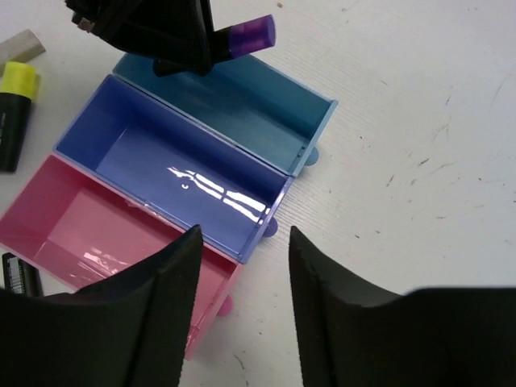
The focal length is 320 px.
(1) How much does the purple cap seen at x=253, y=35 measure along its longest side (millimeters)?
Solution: 34 mm
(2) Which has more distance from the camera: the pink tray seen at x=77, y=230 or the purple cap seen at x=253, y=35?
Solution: the pink tray
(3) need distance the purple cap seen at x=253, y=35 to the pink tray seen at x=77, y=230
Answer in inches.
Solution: 8.9 in
